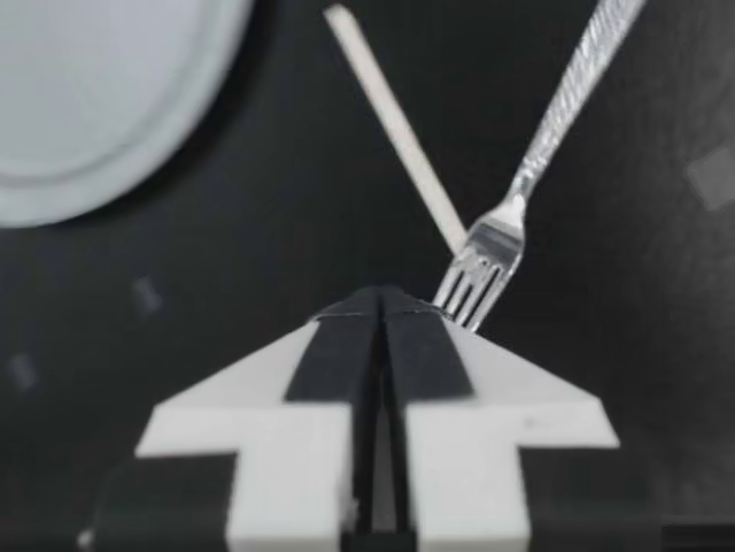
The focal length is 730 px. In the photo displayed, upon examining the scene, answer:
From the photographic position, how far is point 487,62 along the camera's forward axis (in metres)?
0.326

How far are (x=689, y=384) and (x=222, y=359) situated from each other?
8.63 inches

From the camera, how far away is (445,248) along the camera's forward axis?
0.334 m

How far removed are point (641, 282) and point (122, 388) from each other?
26.5cm

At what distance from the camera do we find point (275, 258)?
1.171ft

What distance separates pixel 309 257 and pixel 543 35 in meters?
0.146

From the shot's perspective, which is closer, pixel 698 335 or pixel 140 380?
pixel 698 335

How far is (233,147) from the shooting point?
35.9 cm

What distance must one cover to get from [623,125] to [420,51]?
0.096m

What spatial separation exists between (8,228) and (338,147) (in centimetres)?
19.5

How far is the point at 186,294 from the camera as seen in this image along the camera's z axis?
0.372 metres

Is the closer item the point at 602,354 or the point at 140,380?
the point at 602,354

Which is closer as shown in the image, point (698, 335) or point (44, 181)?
point (698, 335)

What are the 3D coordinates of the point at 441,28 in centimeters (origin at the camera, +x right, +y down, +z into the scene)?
(2.3, -11.0, 33.1)

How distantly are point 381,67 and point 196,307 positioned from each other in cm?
15.0

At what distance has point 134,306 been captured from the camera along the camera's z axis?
14.97 inches

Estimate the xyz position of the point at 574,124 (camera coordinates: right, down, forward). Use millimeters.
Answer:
(80, -64, 317)

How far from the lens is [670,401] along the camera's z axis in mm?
313

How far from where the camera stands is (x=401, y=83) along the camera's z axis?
33.7cm

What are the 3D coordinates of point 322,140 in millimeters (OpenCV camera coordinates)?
(-32, -62, 347)

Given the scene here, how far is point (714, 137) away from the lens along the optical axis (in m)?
0.303
